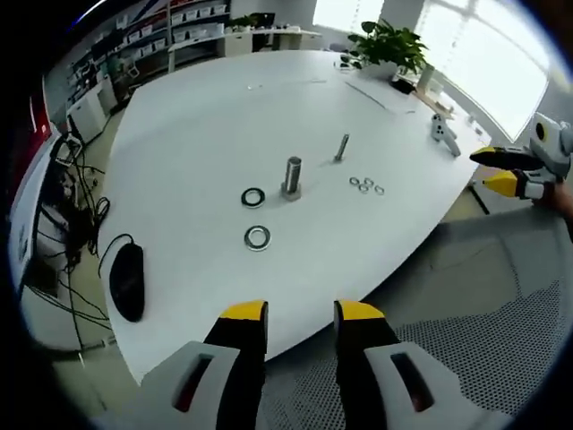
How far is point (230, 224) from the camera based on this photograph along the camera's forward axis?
24.7 centimetres

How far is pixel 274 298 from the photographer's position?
209mm

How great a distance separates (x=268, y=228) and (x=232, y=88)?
1.595ft

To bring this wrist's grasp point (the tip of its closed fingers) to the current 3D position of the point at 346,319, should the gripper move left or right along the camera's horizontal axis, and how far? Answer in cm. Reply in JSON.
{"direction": "right", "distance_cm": 2.6}

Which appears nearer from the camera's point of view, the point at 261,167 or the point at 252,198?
the point at 252,198

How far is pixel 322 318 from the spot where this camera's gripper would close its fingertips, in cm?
11.0

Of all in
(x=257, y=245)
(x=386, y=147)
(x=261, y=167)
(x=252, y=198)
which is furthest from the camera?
(x=386, y=147)

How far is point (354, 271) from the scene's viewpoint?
0.236 m

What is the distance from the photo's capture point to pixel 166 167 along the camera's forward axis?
28.2cm

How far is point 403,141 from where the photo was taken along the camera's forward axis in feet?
1.339

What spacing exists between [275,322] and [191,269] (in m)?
0.125

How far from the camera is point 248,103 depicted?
0.407m

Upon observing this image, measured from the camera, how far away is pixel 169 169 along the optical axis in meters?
0.281

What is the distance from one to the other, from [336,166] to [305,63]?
2.359 feet

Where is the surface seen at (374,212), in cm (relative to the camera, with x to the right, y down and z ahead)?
(12.2, -0.8, 28.4)

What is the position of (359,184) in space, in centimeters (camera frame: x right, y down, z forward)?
(10.4, -5.6, 30.8)

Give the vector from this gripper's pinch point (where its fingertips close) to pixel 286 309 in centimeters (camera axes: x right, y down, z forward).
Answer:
(-1.2, 5.7, 8.0)

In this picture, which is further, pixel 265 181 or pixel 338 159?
pixel 338 159

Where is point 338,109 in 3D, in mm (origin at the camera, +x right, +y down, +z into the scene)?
(108, -287, 436)

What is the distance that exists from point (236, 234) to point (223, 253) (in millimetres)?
32

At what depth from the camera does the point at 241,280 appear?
0.214m

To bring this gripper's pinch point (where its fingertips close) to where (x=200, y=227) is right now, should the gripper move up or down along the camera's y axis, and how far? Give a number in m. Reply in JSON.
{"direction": "up", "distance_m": 0.038}

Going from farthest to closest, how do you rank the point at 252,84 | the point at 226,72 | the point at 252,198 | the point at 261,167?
the point at 226,72
the point at 252,84
the point at 261,167
the point at 252,198

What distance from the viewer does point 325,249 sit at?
246 mm

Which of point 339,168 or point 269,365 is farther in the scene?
point 339,168

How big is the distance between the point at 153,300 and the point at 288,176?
252 mm

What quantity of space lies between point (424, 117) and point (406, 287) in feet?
2.256
